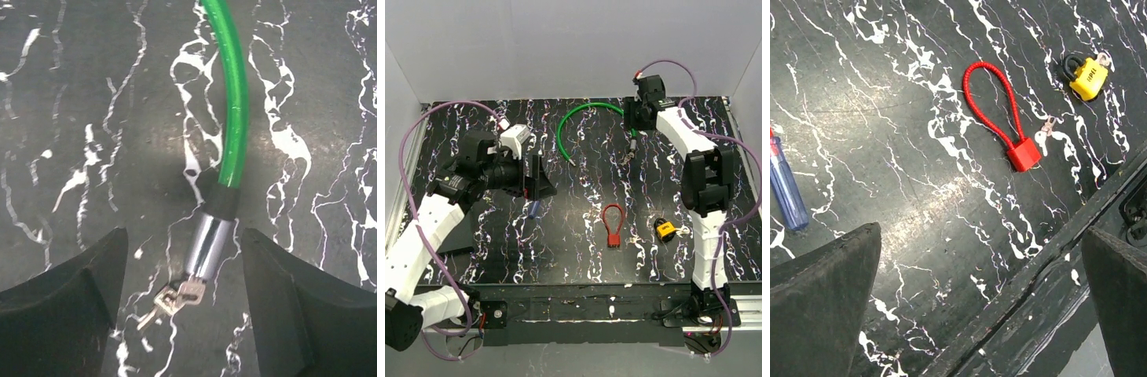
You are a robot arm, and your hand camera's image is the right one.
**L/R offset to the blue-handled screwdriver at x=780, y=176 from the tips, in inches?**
left: 6.8 in

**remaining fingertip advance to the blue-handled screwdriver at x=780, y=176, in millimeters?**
around 113 mm

